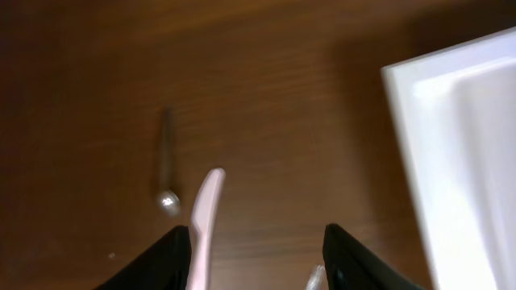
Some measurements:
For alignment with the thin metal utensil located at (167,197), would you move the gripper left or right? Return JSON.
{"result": "left"}
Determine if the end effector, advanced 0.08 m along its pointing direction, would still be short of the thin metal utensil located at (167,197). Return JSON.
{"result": true}
